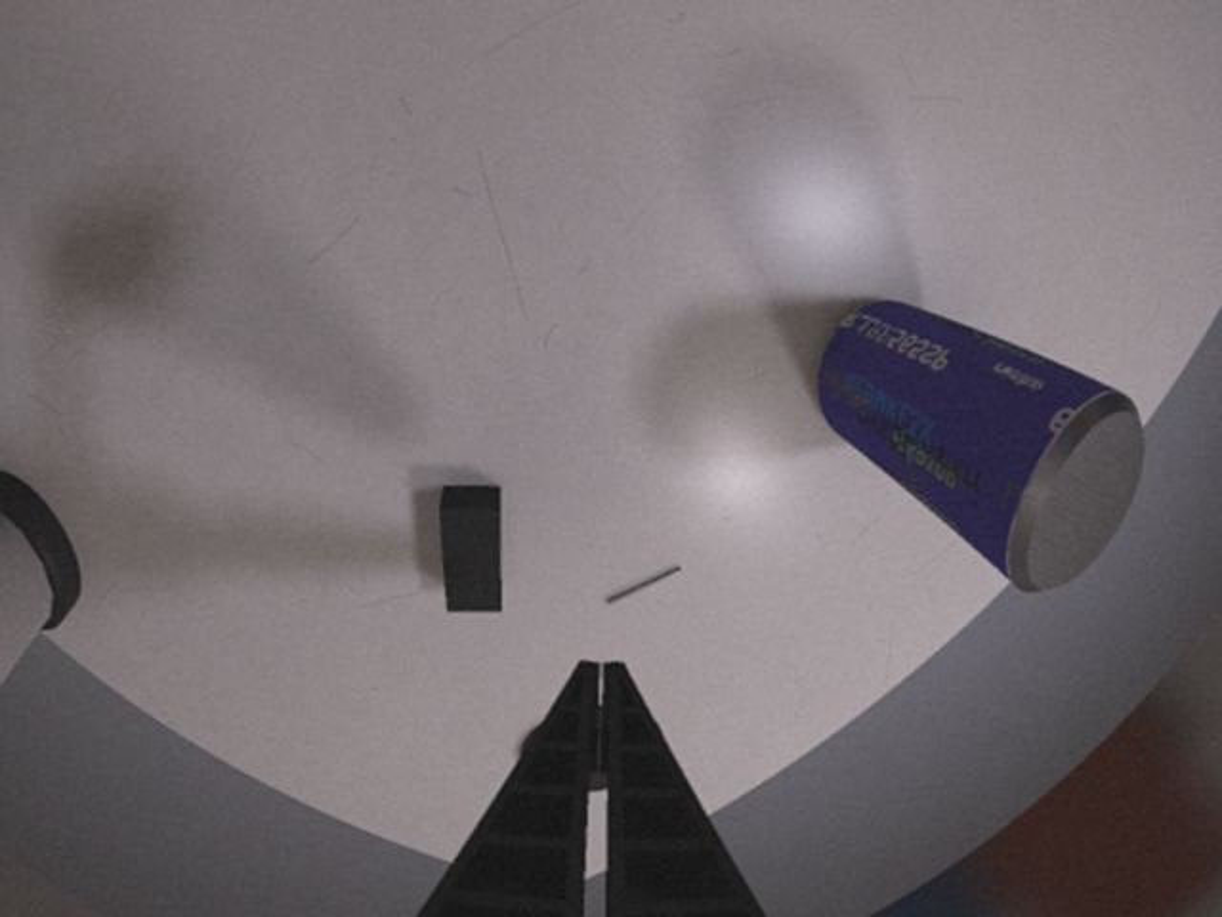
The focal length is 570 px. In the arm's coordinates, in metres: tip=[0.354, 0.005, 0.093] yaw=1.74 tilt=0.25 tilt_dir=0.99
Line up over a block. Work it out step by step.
Block: at (472, 549)
Going straight down, the gripper lands at: (566, 525)
Error right in the image: about -0.038 m
Error up in the image: about 0.003 m
Image right, in the arm's axes = (cos(yaw), sin(yaw)) = (cos(1.74), sin(1.74)) = (-0.168, 0.986)
Image up, in the arm's axes = (-sin(yaw), cos(yaw)) = (-0.986, -0.168)
Move = error right * image right + error up * image up = -0.038 * (-0.168, 0.986) + 0.003 * (-0.986, -0.168) = (0.003, -0.038) m
Goal = tip + move = (0.354, 0.005) + (0.003, -0.038) = (0.357, -0.033) m
Length of the move = sqrt(0.003^2 + (-0.038)^2) = 0.038 m
Already lined up (within 0.02 m)? 0.038 >= 0.02, so no
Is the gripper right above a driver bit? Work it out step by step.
Driver bit: at (644, 585)
Going straight down, the gripper lands at: (566, 525)
Error right in the image: about 0.035 m
Error up in the image: about -0.033 m
Image right, in the arm's axes = (cos(yaw), sin(yaw)) = (cos(1.74), sin(1.74)) = (-0.168, 0.986)
Image up, in the arm's axes = (-sin(yaw), cos(yaw)) = (-0.986, -0.168)
Move = error right * image right + error up * image up = 0.035 * (-0.168, 0.986) + (-0.033) * (-0.986, -0.168) = (0.027, 0.040) m
Goal = tip + move = (0.354, 0.005) + (0.027, 0.040) = (0.381, 0.045) m
Length of the move = sqrt(0.027^2 + 0.040^2) = 0.048 m
Lined up (within 0.02 m)? 0.048 >= 0.02, so no
